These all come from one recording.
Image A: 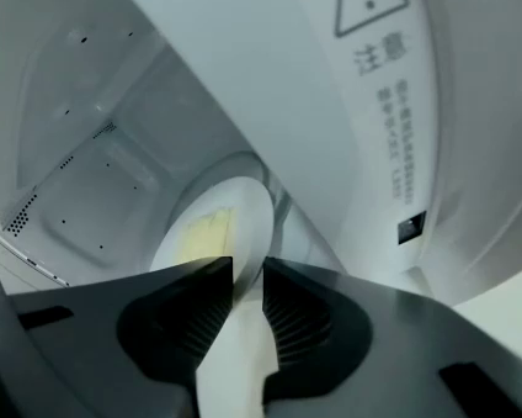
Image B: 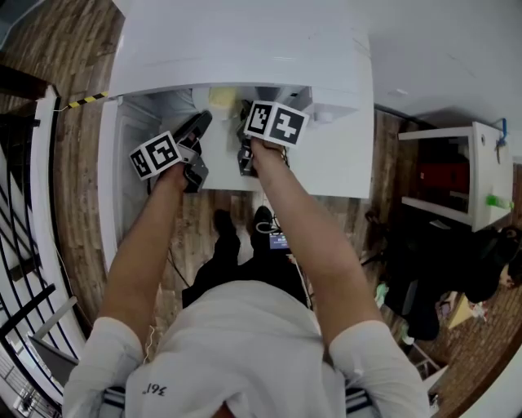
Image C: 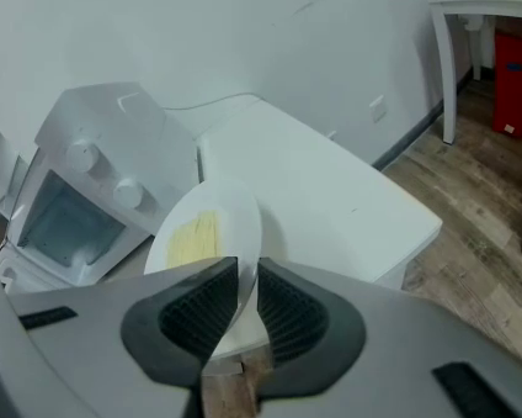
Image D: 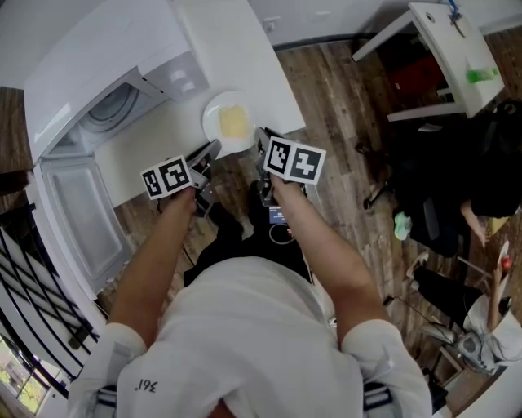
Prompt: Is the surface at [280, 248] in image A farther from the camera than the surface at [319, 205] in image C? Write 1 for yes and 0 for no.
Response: 0

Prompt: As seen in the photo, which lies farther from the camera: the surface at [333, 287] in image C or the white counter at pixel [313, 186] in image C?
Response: The white counter at pixel [313, 186] in image C

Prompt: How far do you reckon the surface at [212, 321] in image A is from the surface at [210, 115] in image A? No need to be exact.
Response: 284 mm

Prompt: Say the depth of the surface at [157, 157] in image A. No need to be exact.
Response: 337 mm

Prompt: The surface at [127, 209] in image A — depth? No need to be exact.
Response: 294 mm

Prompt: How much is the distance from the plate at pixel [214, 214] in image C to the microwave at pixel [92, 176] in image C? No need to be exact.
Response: 192 mm

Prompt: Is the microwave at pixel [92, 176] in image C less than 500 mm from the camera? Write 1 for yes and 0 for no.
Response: 1

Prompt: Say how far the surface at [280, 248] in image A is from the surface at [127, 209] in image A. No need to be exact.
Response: 294 mm

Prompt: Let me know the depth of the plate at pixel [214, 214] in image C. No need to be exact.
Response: 157 mm

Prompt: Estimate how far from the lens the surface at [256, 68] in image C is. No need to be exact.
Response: 487 mm

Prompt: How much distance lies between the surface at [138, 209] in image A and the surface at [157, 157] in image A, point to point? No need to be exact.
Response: 111 mm

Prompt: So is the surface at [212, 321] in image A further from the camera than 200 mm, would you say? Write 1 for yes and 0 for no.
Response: 0

